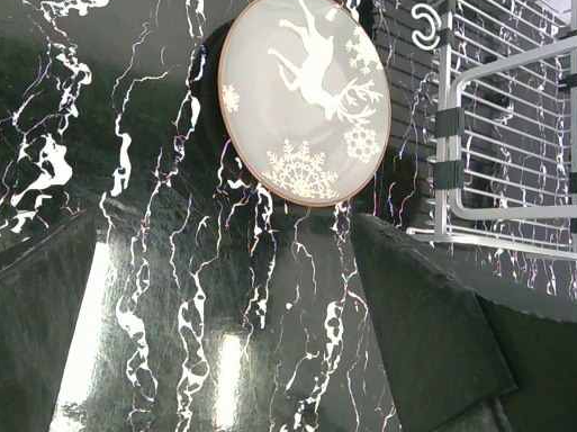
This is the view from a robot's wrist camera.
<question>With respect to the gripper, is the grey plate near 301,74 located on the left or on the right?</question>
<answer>Right.</answer>
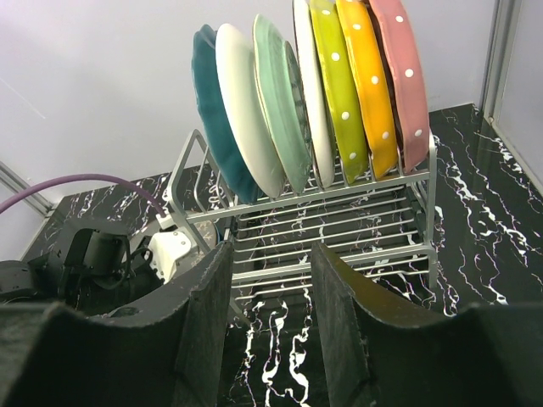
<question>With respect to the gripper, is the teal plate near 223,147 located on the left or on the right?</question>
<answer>Left.</answer>
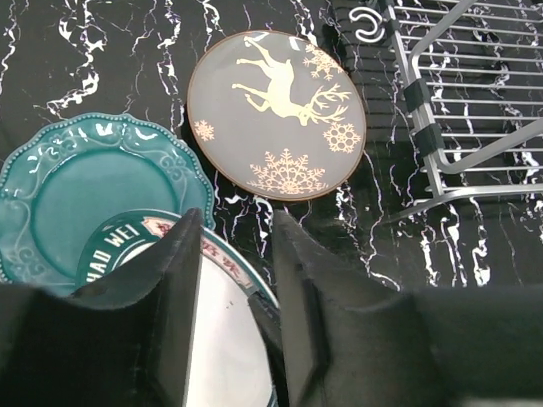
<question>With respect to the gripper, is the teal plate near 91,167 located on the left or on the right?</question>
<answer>Left.</answer>
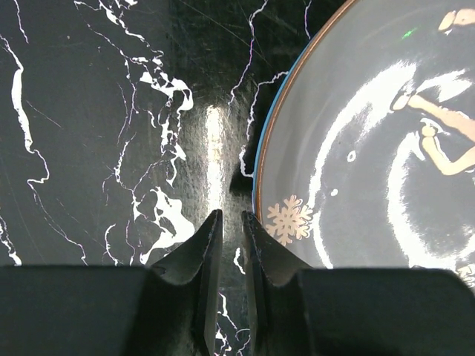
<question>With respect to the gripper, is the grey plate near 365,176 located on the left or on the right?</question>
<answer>Right.</answer>
